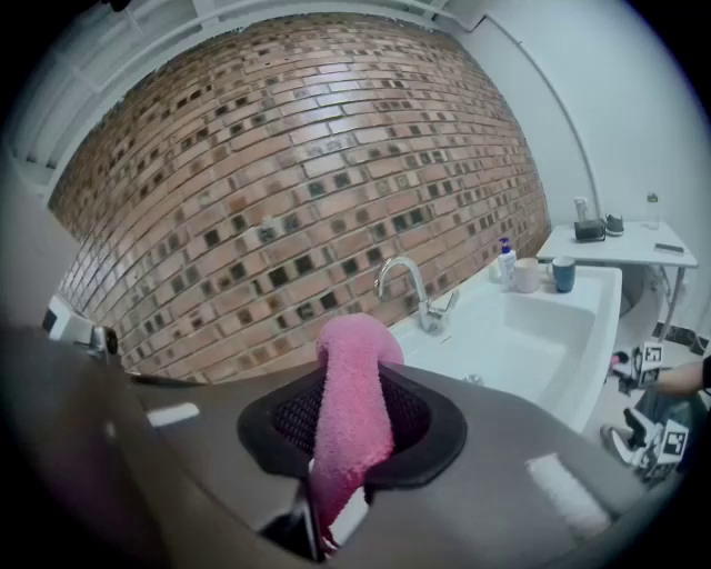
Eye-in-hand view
Along the viewing direction, how far away is the spot at [338, 259], in centimetres? A rough figure will do.
Answer:
46
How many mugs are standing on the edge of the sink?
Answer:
Two mugs
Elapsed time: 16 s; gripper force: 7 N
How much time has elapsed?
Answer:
The elapsed time is 16 seconds.
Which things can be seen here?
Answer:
A pink cloth, a faucet, a white sink, a pump bottle, mugs, a small white table and a brick wall.
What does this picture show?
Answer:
A wide-angle view from a gripper holding a fuzzy pink cloth near a white sink, with a brick wall behind it.
